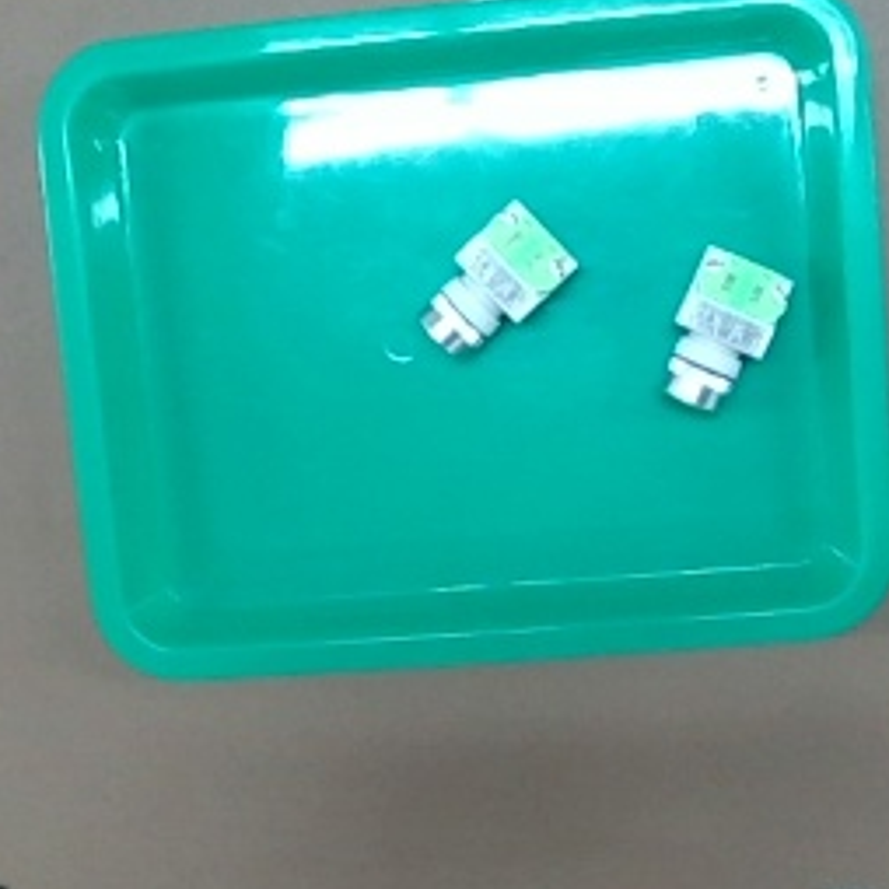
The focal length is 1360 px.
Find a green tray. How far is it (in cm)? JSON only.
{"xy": [320, 491], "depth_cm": 58.7}
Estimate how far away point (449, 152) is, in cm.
56.6
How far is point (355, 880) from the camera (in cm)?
61.3
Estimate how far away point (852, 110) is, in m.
0.530
